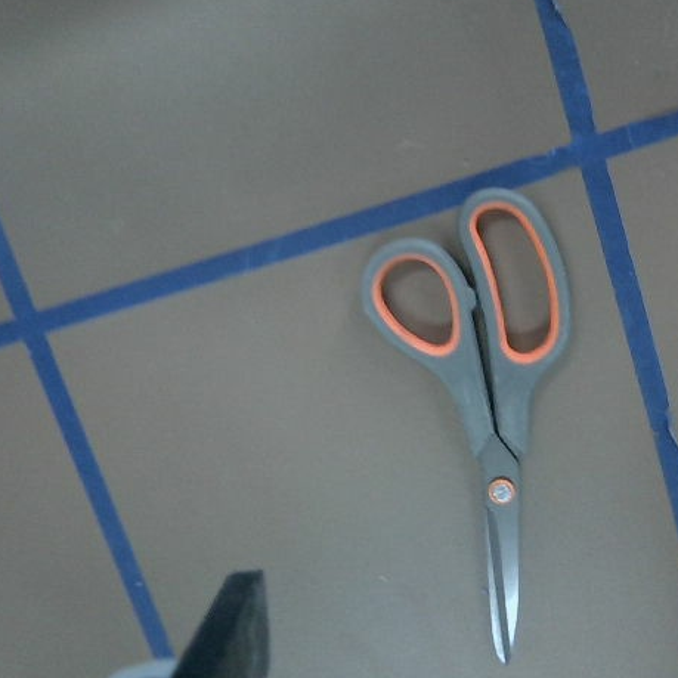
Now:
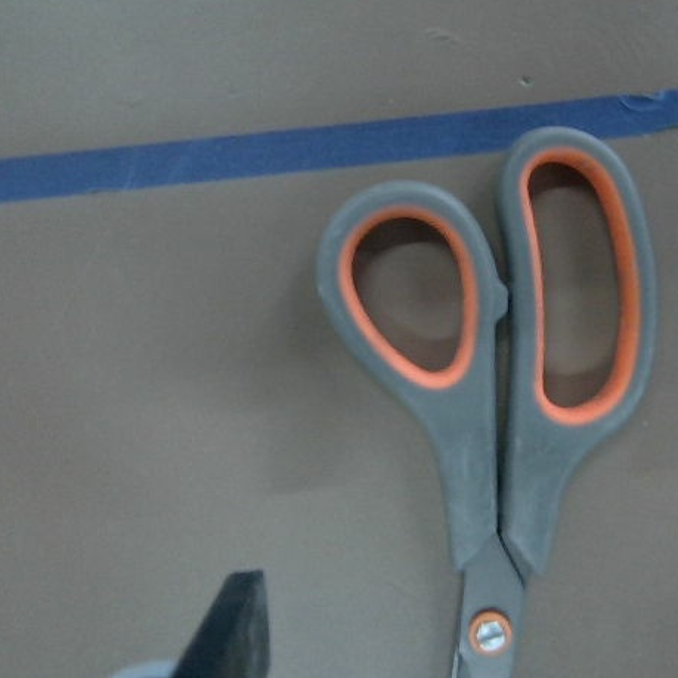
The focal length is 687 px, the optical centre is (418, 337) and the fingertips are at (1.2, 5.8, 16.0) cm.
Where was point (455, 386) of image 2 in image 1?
[453, 351]
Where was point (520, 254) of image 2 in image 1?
[478, 269]
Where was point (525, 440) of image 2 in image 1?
[500, 377]
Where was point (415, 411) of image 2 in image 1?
[432, 370]
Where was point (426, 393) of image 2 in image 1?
[436, 358]
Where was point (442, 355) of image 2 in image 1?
[444, 334]
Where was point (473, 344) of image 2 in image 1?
[459, 326]
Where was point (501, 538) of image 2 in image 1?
[498, 434]
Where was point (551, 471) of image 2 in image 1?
[520, 392]
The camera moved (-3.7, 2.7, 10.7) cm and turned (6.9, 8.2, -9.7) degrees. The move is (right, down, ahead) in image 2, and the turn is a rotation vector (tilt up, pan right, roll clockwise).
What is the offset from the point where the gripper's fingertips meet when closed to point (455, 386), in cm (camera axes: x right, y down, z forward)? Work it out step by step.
Match in image 1: (453, 351)
Lens distortion: small
Without the rotation = (453, 351) rotated by (-6.9, -8.2, 9.7) degrees = (345, 432)
Parallax in x = 345 - 455 = -110 px
Pixels from centre = 345 - 418 = -73 px
Depth = (focal length * move right - pixels from centre * move ahead) / parallax = (687 * (-3.7) - (-73) * 10.7) / (-110) = (-2541.9 - (-781.1)) / (-110) = -1760.8 / (-110) = 16.0 cm
Right of the camera = (x - centre x) * depth / focal length = (455 - 418) * 16.0 / 687 = 0.9 cm
Down from the camera = (y - centre y) * depth / focal length = (386 - 337) * 16.0 / 687 = 1.1 cm
From the fingertips = (right, down, depth) - fingertips = (0.9, 1.1, 16.0) - (1.2, 5.8, 16.0) = (-0.3, -4.7, 0.0) cm
Would closing now pinch that exact spot? no
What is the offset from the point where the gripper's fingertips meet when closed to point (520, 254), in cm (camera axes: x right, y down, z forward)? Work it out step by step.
Match in image 1: (478, 269)
Lens distortion: small
Without the rotation = (478, 269) rotated by (-6.9, -8.2, 9.7) degrees = (383, 354)
Parallax in x = 383 - 520 = -137 px
Pixels from centre = 383 - 418 = -35 px
Depth = (focal length * move right - pixels from centre * move ahead) / parallax = (687 * (-3.7) - (-35) * 10.7) / (-137) = (-2541.9 - (-374.5)) / (-137) = -2167.4 / (-137) = 15.8 cm
Right of the camera = (x - centre x) * depth / focal length = (520 - 418) * 15.8 / 687 = 2.3 cm
Down from the camera = (y - centre y) * depth / focal length = (254 - 337) * 15.8 / 687 = -1.9 cm
From the fingertips = (right, down, depth) - fingertips = (2.3, -1.9, 15.8) - (1.2, 5.8, 16.0) = (1.1, -7.7, -0.2) cm
Would closing now pinch that exact spot? no
